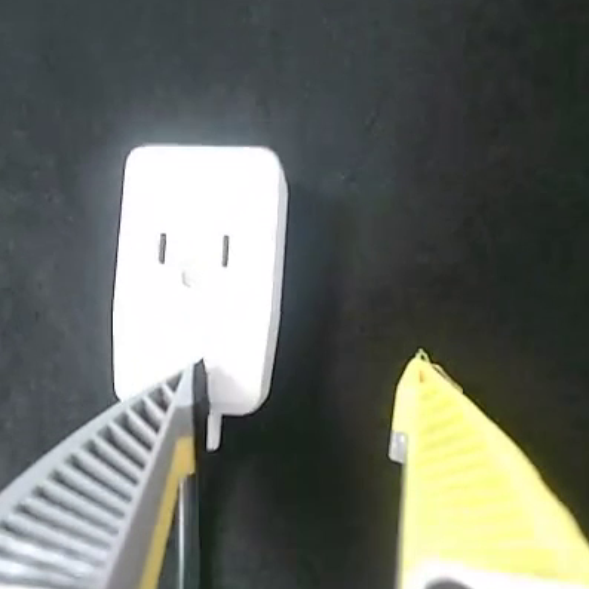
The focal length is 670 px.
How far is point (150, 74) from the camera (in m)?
0.167
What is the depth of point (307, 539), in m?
0.138
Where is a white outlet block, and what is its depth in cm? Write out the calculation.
Position in the image: (201, 239)
Endpoints: (114, 289), (280, 301)
Span in the image = √((280 - 114)² + (301 - 289)²) = 166 px
Actual span ≈ 3.4 cm
Distance from the camera = focal length · actual span / span in the image = 670 · 3.4 / 166 = 13.7 cm
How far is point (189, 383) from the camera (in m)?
0.117
